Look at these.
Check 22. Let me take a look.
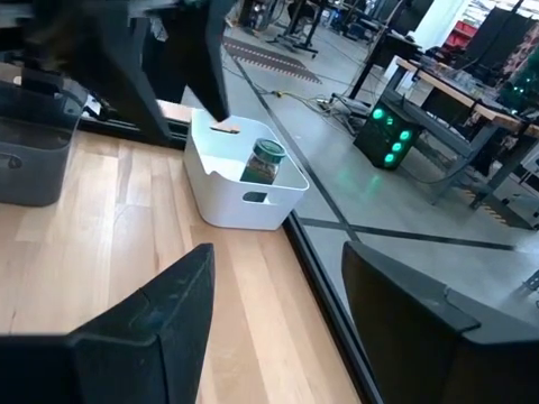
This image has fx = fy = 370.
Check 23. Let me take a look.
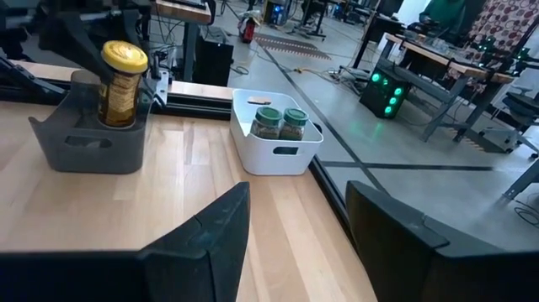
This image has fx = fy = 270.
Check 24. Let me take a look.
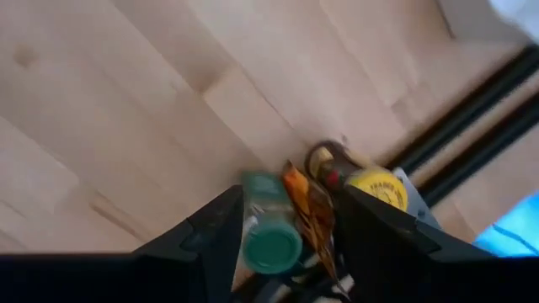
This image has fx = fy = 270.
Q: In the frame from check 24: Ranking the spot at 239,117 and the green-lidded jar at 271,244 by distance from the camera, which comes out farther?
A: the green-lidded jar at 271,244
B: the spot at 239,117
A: B
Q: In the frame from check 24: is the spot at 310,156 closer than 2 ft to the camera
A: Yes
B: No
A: A
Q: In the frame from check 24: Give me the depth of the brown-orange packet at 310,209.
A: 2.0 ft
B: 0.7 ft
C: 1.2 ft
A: B
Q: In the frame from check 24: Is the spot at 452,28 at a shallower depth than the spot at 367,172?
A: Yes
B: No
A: B
